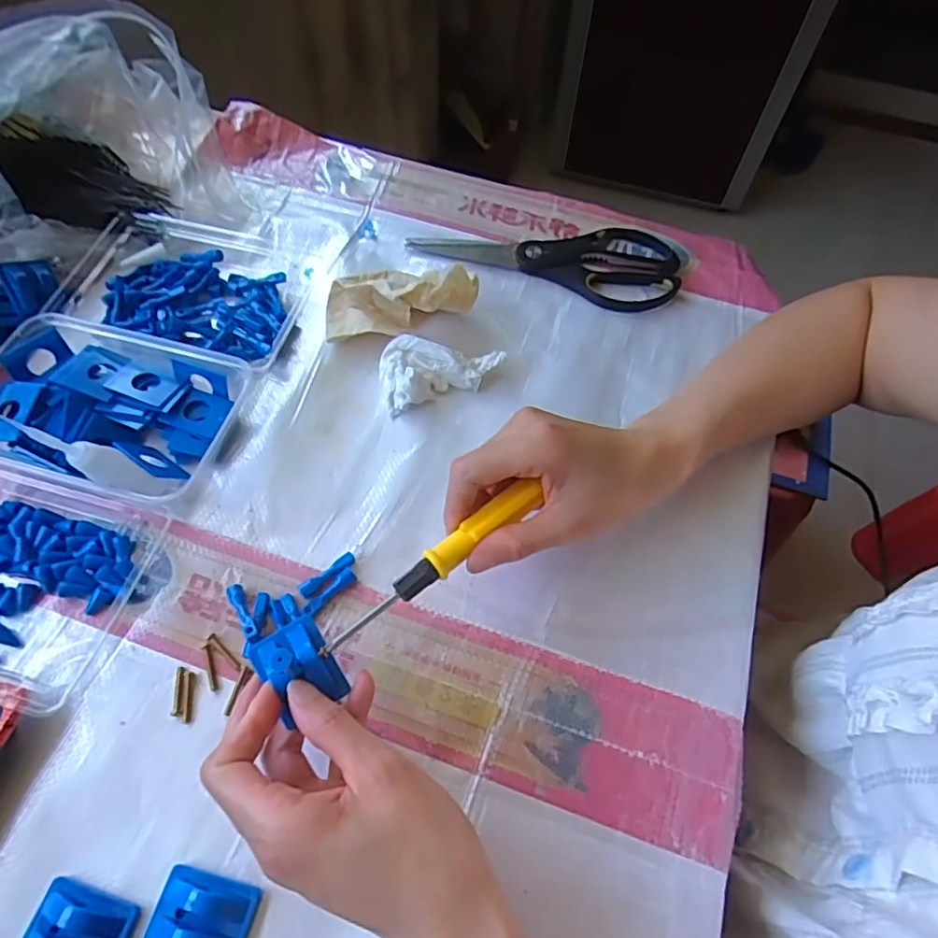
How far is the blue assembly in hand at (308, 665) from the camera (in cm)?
29.0
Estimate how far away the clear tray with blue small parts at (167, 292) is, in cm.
46.1
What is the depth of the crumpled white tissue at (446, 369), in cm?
43.3
